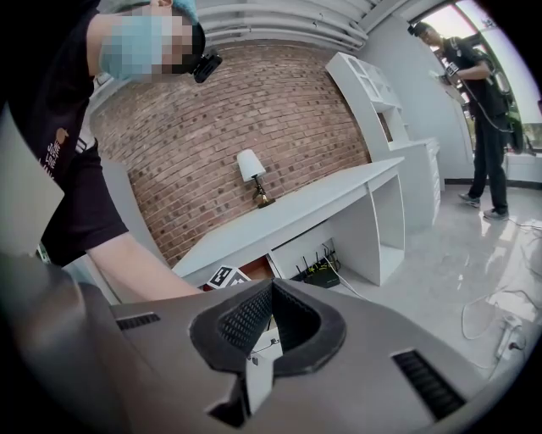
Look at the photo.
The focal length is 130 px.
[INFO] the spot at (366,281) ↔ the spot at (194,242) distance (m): 1.33
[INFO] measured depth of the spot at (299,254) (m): 0.98
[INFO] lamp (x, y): (255,176)
